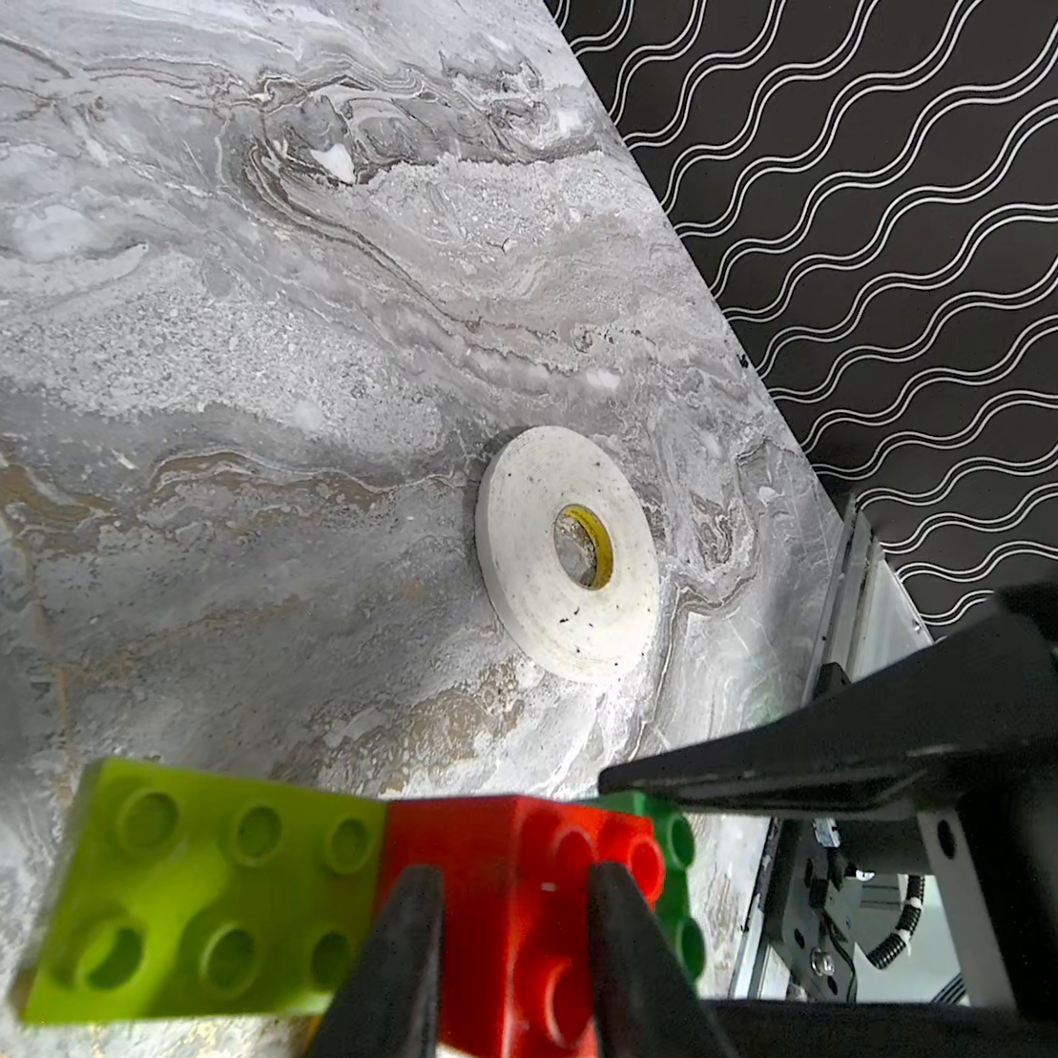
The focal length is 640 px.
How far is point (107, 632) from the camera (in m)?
0.183
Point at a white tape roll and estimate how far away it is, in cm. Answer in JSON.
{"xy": [575, 626], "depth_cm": 29.8}
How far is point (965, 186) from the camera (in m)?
0.451
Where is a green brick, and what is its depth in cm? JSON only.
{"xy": [219, 884], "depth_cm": 9.9}
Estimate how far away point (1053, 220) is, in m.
0.437
